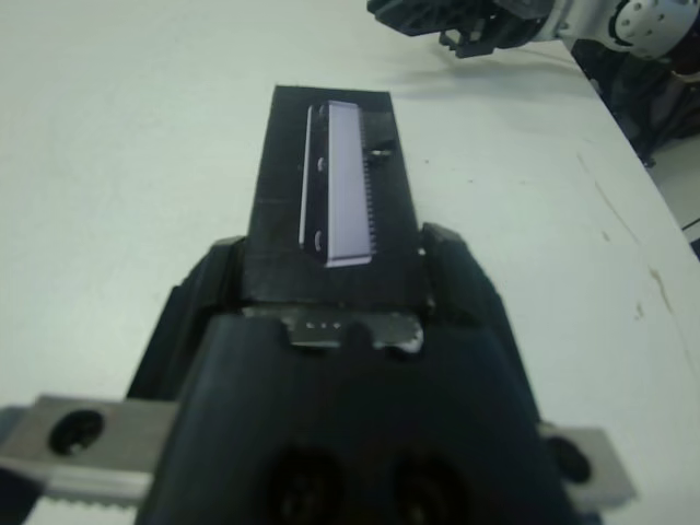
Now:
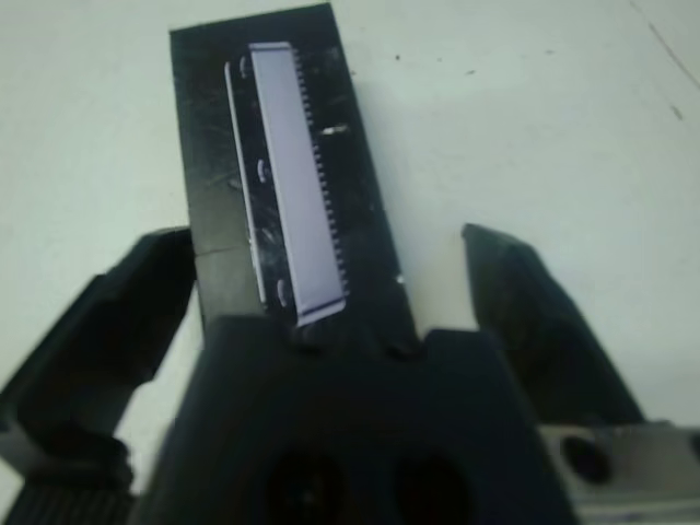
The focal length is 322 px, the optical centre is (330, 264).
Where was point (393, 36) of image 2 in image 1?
[424, 153]
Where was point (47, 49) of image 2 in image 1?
[211, 98]
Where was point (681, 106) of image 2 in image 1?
[609, 236]
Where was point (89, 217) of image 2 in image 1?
[211, 192]
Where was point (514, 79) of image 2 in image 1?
[496, 194]
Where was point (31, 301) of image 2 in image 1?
[156, 227]
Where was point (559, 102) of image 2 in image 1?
[522, 214]
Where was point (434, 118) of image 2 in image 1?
[441, 202]
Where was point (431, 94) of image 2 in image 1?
[442, 189]
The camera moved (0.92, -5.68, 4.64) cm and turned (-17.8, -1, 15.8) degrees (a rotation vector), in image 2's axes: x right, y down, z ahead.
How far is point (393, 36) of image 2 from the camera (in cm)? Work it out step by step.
Same point in image 1: (424, 153)
Lens distortion: small
Without the rotation = (424, 153) rotated by (17.8, 1, -15.8) degrees = (393, -6)
Disparity in y = -6 - 36 = -42 px
Pixels from centre = -6 - 264 = -270 px
Depth = (focal length · move down - pixels from centre · move ahead) / disparity = (322 · (-5.68) - (-270) · 4.64) / (-42) = (-1828.96 - (-1252.8)) / (-42) = -576.16 / (-42) = 13.7 cm
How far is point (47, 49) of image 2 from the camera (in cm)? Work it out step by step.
Same point in image 1: (211, 98)
Lens distortion: too large to triangulate
Estimated depth ≈ 14.0 cm
